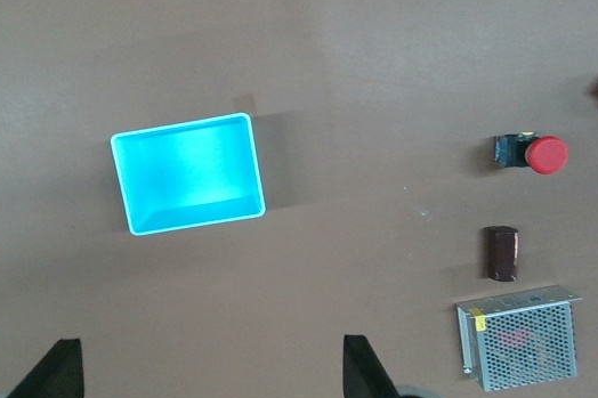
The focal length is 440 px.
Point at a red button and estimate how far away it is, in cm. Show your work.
Position in the image: (548, 153)
Edge pixels: (533, 169), (562, 140)
Size in the image = sqrt((562 - 533)^2 + (169 - 140)^2) = 41 px
Physical size ≈ 3.9 cm
Distance = focal length * physical size / size in the image = 440 * 3.9 / 41 = 41.9 cm
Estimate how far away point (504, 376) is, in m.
0.52
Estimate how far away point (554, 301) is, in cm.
50.6
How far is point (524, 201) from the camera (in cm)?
52.2
